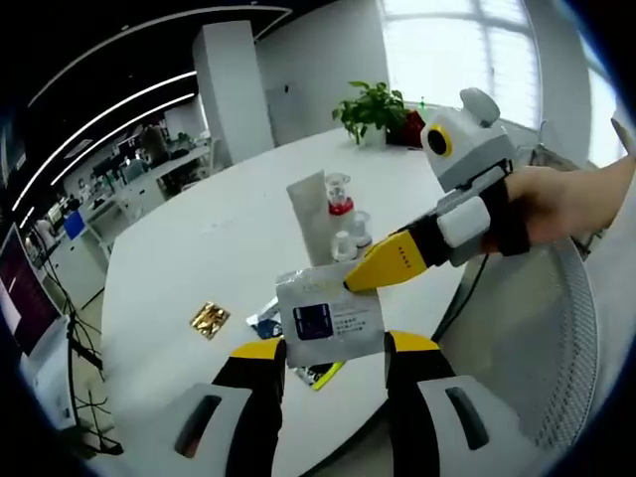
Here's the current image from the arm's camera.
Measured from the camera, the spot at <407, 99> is 1.908 metres away.
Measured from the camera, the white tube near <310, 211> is 0.273 metres away.
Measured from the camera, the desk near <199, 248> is 0.497 metres away.
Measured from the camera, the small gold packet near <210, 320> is 0.320 metres away.
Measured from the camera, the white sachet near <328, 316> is 0.122 metres away.
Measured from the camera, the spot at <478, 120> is 0.114 metres away.
